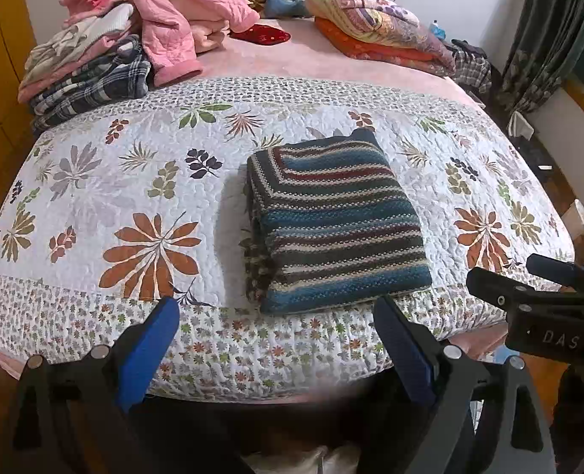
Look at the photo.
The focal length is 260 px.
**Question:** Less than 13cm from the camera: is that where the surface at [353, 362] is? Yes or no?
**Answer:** no

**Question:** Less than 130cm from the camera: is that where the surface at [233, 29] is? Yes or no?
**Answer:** yes

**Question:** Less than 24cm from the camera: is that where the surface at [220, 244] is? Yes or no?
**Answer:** no

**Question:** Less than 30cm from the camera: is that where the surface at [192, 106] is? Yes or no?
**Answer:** no

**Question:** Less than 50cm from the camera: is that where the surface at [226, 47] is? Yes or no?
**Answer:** no

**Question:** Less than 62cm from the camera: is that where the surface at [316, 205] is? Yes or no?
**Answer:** yes

